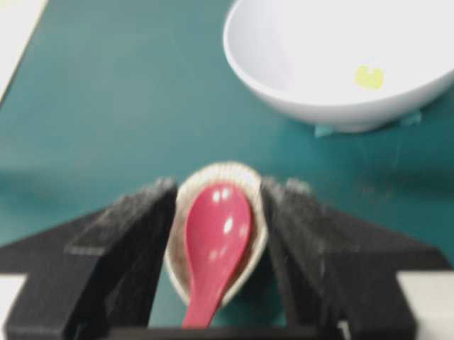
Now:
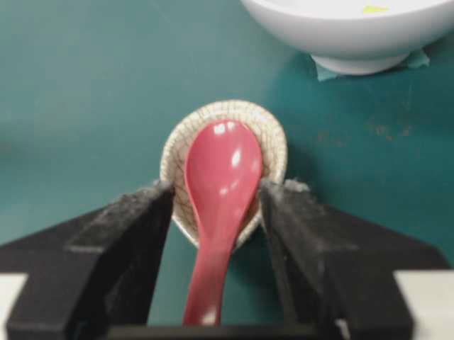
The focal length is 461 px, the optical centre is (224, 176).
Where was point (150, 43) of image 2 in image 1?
[167, 94]
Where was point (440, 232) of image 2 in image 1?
hidden
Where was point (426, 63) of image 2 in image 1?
[418, 121]
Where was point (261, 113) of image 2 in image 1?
[251, 180]
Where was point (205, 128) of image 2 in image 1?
[203, 192]
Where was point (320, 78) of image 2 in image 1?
[317, 134]
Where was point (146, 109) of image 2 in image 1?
[160, 162]
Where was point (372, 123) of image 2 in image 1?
[360, 183]
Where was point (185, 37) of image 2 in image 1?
[198, 88]
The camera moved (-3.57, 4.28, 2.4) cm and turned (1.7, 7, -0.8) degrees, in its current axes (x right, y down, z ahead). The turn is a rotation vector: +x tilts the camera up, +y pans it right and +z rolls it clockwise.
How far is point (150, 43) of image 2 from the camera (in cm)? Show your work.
Match in image 1: (167, 94)
Lens distortion: small
Corrected for the turn = (167, 94) rotated by (-1.7, -7, 0.8) degrees = (110, 105)
Shift in y = 105 - 43 = 62 px
Pixels from centre = 105 - 176 = -71 px
Depth = (focal length · move down - pixels from centre · move ahead) / shift = (461 · 4.28 - (-71) · 2.4) / 62 = (1973.08 - (-170.4)) / 62 = 2143.48 / 62 = 34.6 cm
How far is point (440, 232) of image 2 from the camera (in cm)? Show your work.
Match in image 1: hidden, so can't triangulate
Depth ≈ 20.8 cm
